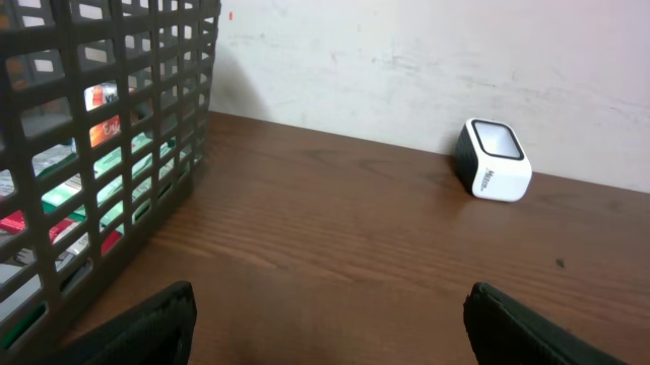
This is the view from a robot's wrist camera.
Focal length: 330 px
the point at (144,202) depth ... 28.6 centimetres.
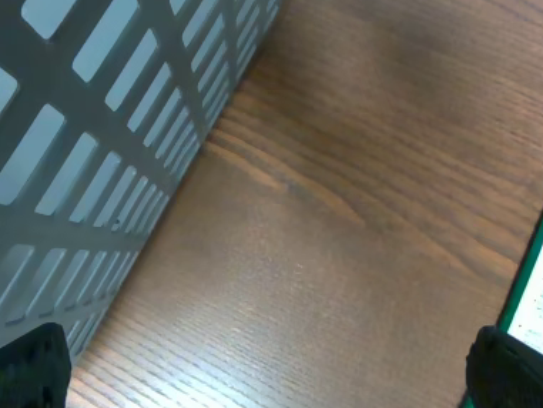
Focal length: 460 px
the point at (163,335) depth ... 30.8 centimetres.
